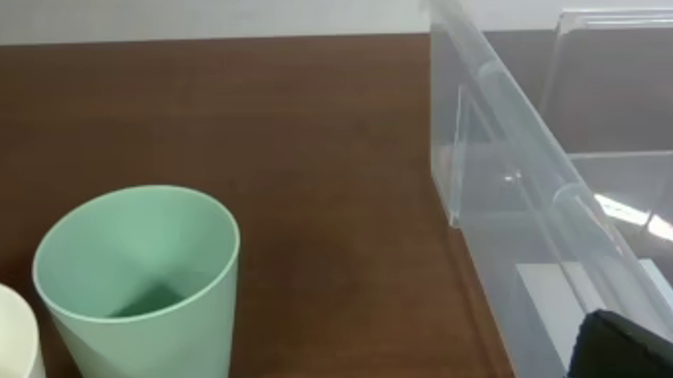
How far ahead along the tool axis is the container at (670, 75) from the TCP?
12.0 inches
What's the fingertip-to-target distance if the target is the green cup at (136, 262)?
8.1 inches
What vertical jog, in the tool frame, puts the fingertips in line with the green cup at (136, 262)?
down 4.4 inches
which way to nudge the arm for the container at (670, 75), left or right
right
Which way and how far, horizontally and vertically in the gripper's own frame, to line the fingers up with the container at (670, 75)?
right 9.9 inches; down 3.0 inches
